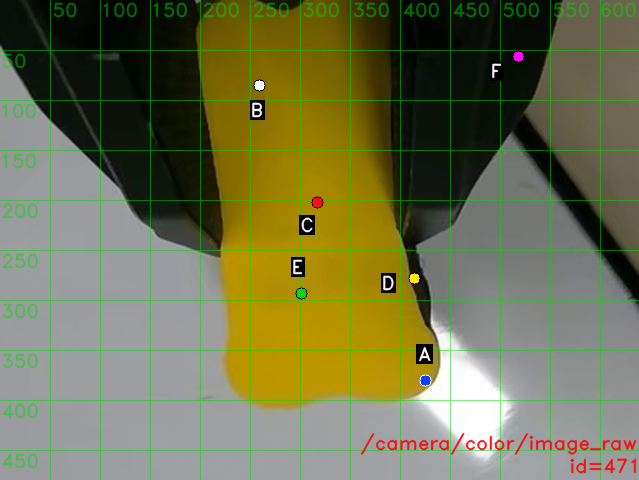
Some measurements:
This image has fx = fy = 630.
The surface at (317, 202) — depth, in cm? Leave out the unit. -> 9
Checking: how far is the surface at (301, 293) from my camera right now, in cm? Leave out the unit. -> 10
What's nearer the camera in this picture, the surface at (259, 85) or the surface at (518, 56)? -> surface at (518, 56)
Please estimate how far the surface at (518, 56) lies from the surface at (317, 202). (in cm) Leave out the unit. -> 4
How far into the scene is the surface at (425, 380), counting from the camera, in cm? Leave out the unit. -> 10
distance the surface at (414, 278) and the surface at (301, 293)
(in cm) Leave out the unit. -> 2
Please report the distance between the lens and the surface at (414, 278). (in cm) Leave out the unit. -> 10
